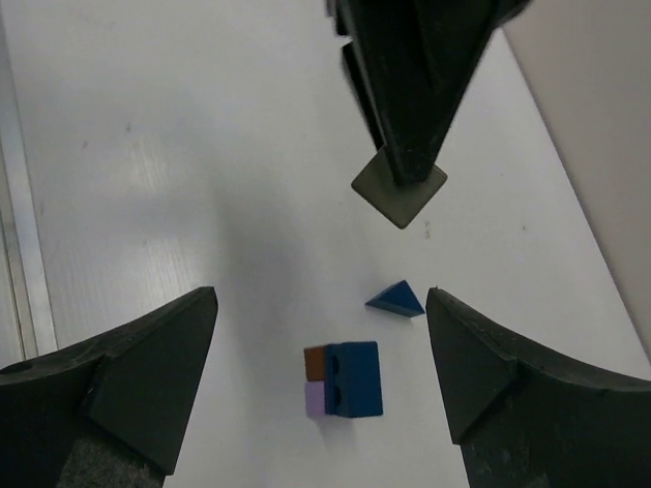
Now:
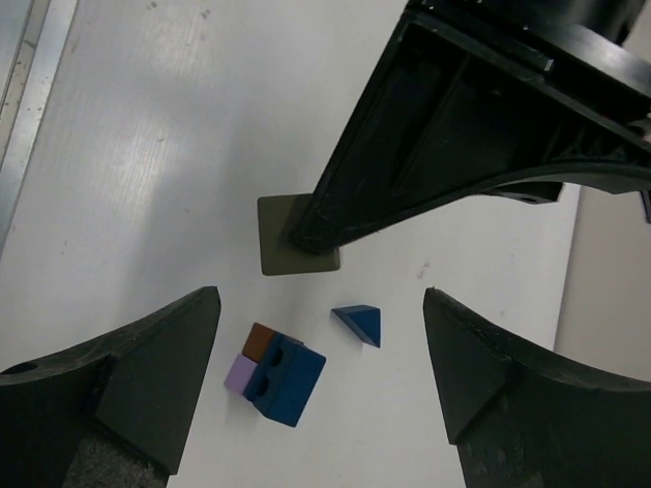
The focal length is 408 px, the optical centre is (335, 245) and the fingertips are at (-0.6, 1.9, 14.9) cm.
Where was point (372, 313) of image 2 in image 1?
[400, 287]
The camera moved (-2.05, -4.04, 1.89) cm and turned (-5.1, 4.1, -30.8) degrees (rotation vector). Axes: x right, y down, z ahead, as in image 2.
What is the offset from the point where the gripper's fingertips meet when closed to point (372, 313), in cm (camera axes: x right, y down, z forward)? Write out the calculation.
Match in image 1: (400, 287)
Lens distortion: small
Without the rotation = (400, 287) rotated by (5.1, -4.1, 30.8) degrees = (351, 271)
Shift in y = 271 - 313 = -42 px
Pixels from centre = 271 - 245 = 26 px
Depth = (focal length · move down - pixels from centre · move ahead) / shift = (408 · (-4.04) - 26 · 1.89) / (-42) = (-1648.32 - 49.14) / (-42) = -1697.46 / (-42) = 40.4 cm
Right of the camera = (x - centre x) · depth / focal length = (372 - 335) · 40.4 / 408 = 3.7 cm
Down from the camera = (y - centre y) · depth / focal length = (313 - 245) · 40.4 / 408 = 6.7 cm
From the fingertips = (right, down, depth) - fingertips = (3.7, 6.7, 40.4) - (-0.6, 1.9, 14.9) = (4.3, 4.8, 25.5) cm
Would the fingertips close on that exact spot? no
